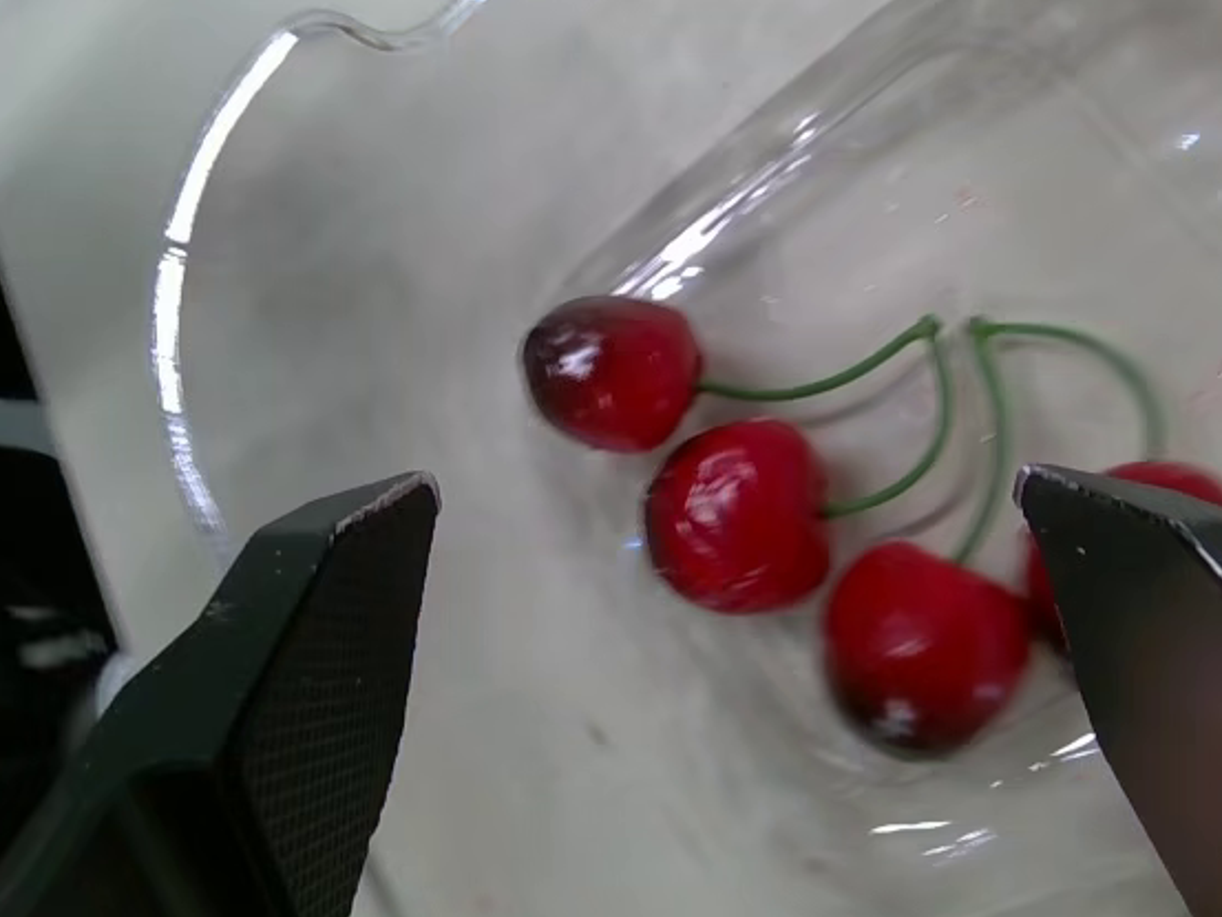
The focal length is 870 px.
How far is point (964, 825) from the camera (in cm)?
13.9
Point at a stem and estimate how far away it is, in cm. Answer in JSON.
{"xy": [929, 325], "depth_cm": 14.7}
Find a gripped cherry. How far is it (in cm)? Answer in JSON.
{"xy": [924, 637], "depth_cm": 12.4}
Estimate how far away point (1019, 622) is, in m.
0.128
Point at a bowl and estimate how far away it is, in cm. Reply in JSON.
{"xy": [812, 122], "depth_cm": 15.9}
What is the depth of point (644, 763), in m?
0.164
